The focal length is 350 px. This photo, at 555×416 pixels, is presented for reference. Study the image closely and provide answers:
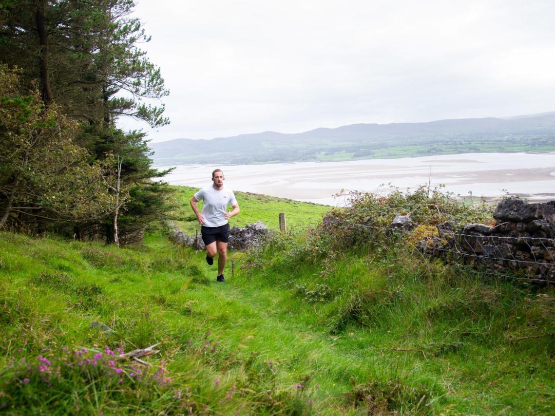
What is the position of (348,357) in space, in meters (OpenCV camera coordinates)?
(0.87, 1.83, 4.33)

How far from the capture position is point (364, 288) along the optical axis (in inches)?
227

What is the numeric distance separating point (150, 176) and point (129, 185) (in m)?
2.78

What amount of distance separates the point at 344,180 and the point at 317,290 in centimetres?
5383

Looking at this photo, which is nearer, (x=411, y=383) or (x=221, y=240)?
(x=411, y=383)

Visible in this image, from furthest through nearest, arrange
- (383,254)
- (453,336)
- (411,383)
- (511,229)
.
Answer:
(383,254) > (511,229) > (453,336) > (411,383)

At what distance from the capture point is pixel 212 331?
4.27 metres

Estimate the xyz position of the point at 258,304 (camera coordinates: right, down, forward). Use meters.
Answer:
(-0.37, 1.88, 6.92)

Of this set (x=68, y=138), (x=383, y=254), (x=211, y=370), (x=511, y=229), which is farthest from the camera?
(x=68, y=138)

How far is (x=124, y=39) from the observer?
14.3 meters

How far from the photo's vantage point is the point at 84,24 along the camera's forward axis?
1246 centimetres

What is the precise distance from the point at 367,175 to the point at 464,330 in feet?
204

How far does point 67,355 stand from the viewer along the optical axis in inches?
90.5

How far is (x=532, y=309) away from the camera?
417 centimetres

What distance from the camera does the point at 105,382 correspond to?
218 cm

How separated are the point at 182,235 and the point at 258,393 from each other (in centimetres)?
2031

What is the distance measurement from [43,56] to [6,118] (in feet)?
17.5

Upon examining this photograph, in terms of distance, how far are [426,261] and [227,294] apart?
4.08 m

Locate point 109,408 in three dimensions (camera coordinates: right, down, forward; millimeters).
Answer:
(-918, 1100, 1959)

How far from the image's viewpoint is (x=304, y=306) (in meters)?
6.31

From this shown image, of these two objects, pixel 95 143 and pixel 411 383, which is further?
pixel 95 143

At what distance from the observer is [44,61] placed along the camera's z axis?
41.0 feet

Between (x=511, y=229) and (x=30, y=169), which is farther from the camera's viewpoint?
(x=30, y=169)
